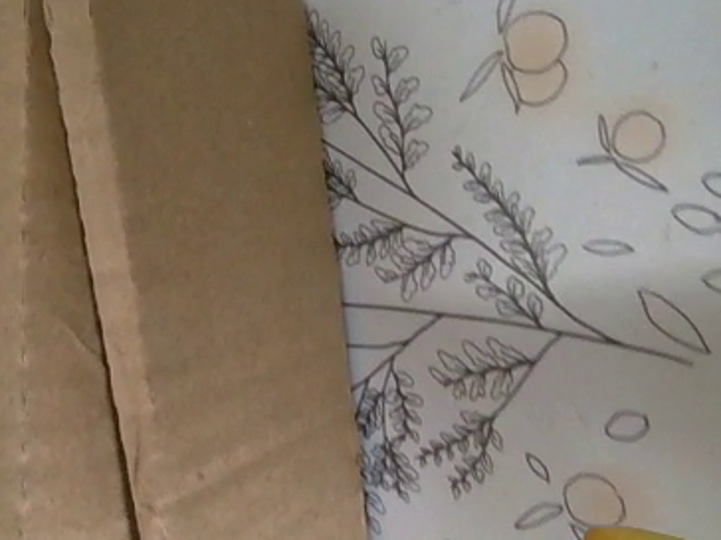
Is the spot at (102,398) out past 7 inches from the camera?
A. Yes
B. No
B. No
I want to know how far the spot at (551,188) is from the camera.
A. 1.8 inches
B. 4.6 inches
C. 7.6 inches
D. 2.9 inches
B. 4.6 inches
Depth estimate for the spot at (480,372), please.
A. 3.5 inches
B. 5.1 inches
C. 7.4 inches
B. 5.1 inches
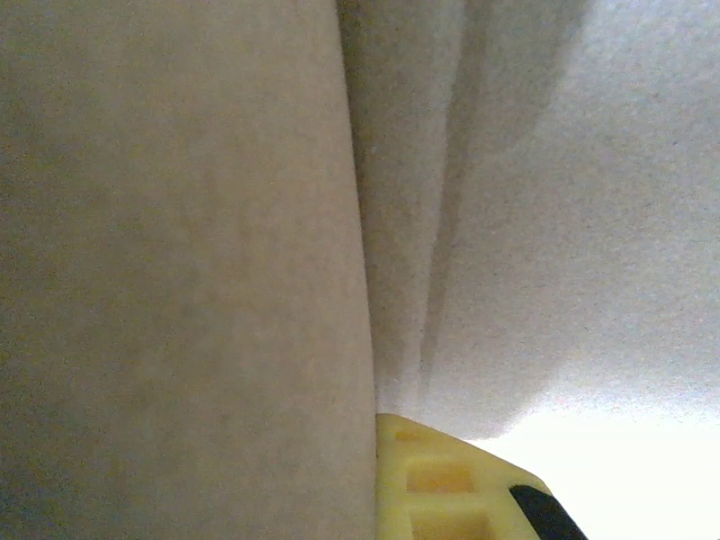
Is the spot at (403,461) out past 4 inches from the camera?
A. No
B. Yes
A. No
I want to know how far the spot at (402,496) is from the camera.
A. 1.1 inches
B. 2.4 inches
B. 2.4 inches
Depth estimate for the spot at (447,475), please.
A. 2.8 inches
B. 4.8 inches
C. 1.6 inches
A. 2.8 inches
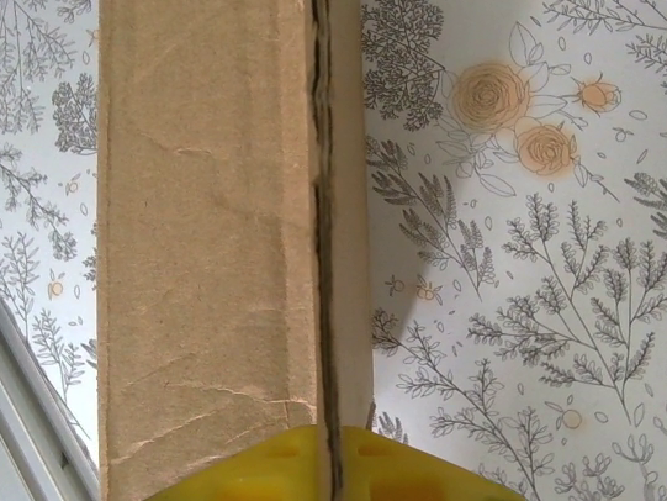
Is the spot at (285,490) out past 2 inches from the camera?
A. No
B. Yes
B. Yes
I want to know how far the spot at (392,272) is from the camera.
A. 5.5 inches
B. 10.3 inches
B. 10.3 inches
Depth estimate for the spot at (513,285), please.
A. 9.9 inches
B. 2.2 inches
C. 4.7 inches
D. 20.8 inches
A. 9.9 inches
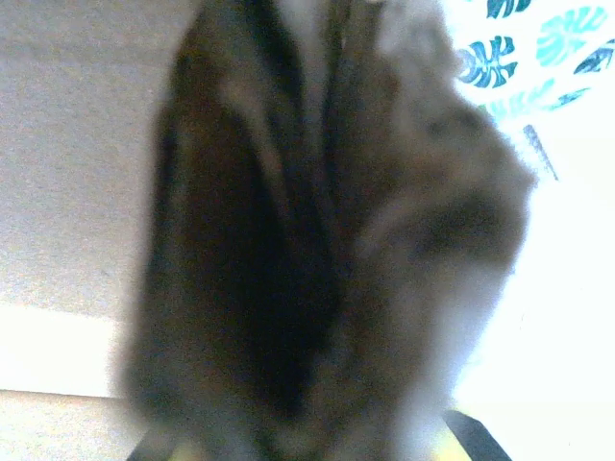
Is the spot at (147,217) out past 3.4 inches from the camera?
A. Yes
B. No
A. Yes
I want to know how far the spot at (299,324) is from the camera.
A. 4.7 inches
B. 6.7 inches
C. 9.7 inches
B. 6.7 inches
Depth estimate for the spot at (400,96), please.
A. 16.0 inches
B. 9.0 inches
B. 9.0 inches
